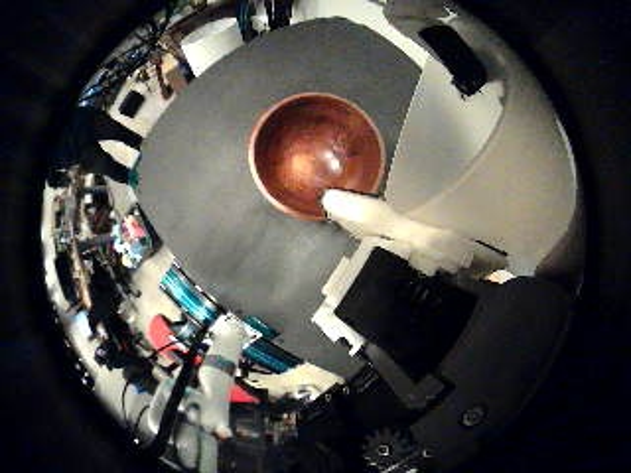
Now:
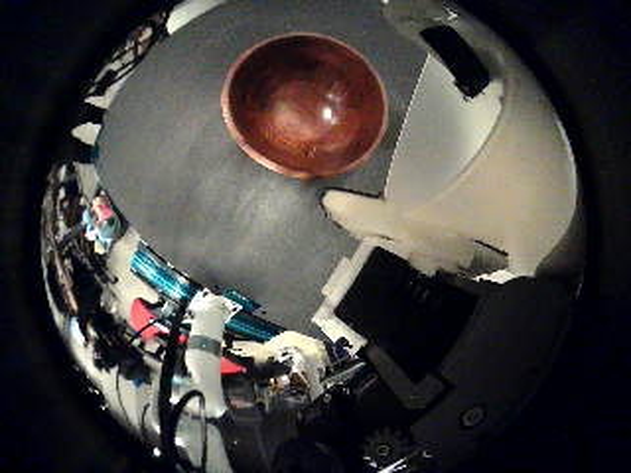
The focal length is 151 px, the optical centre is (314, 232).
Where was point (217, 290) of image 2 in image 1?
[240, 315]
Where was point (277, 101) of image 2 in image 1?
[293, 155]
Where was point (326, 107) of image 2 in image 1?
[333, 158]
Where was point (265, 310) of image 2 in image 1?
[283, 338]
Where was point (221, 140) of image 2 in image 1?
[250, 186]
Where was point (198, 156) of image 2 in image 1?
[230, 198]
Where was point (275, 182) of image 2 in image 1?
[294, 222]
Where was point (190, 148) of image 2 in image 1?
[223, 191]
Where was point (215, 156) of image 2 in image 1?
[245, 199]
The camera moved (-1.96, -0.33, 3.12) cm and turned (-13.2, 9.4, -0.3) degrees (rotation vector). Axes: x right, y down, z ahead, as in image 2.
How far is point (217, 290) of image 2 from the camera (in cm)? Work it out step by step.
In image 1: (240, 315)
Lens distortion: too large to triangulate
Depth by eye ≈ 27.8 cm
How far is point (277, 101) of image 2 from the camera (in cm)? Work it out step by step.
In image 1: (293, 155)
Lens distortion: too large to triangulate
Depth by eye ≈ 16.3 cm
